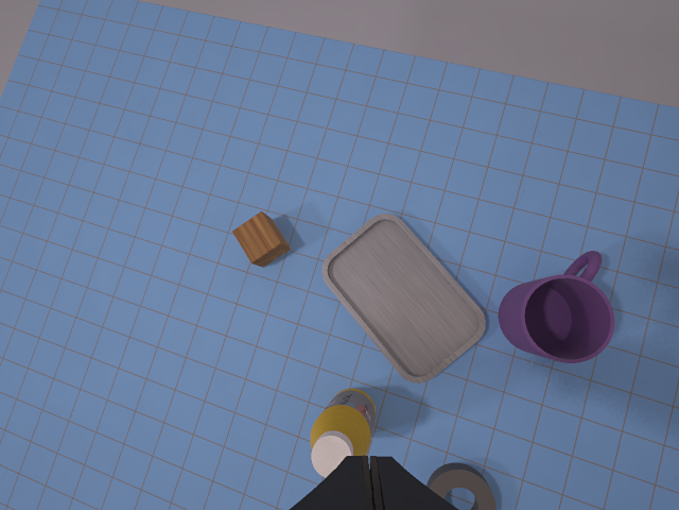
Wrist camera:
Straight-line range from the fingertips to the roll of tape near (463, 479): 30.8 cm.
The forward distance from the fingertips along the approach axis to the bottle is 16.7 cm.
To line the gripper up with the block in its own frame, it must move 5.5 cm up.
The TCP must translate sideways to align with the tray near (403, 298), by 5.5 cm to the right.
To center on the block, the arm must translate left.
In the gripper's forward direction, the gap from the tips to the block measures 29.9 cm.
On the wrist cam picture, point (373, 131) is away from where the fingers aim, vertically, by 17.6 cm up.
